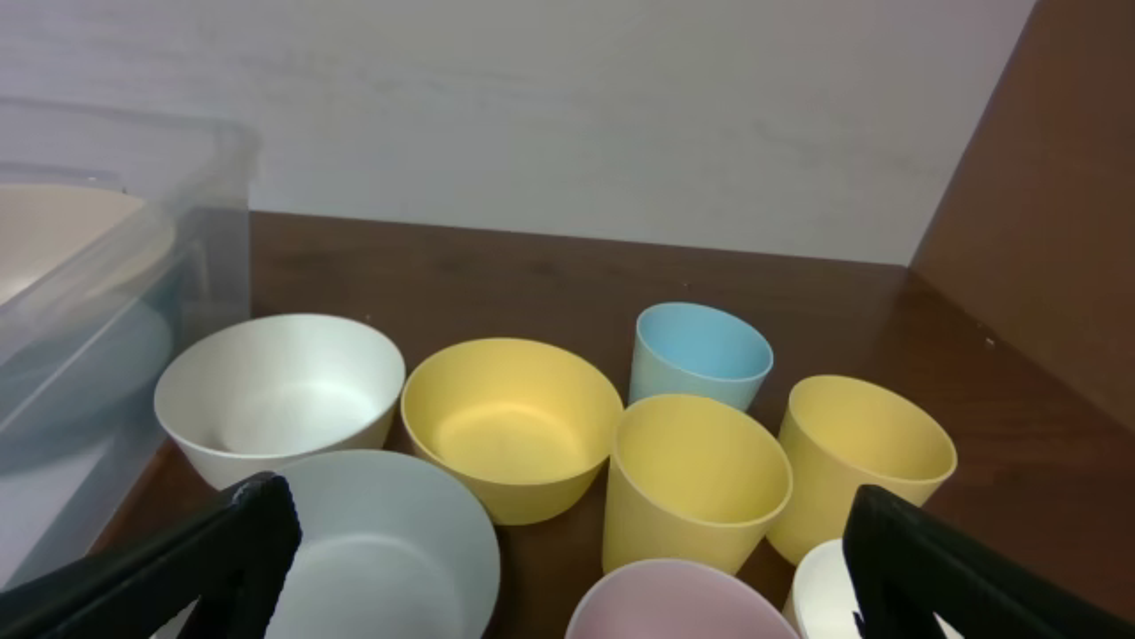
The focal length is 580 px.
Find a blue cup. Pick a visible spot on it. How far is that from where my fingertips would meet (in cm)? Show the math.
Where the fingertips would meet: at (561, 528), depth: about 9.5 cm
Blue cup: at (703, 354), depth: about 35.5 cm
Forward = object depth - fingertip depth = 35.5 - 9.5 = 26.0 cm
Right of the fingertips: about 8.7 cm
Down from the fingertips: about -1.2 cm
Straight-line distance = sqrt(forward^2 + right^2 + down^2) = sqrt(26.0^2 + 8.7^2 + (-1.2)^2) = 27.4 cm
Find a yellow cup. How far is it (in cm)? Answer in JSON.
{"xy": [699, 481], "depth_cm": 28.4}
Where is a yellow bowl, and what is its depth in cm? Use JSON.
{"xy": [509, 405], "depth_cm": 36.7}
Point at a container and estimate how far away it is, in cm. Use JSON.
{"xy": [125, 274], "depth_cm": 23.3}
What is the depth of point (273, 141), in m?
0.539
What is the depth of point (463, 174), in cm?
57.3
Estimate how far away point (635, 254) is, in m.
0.610
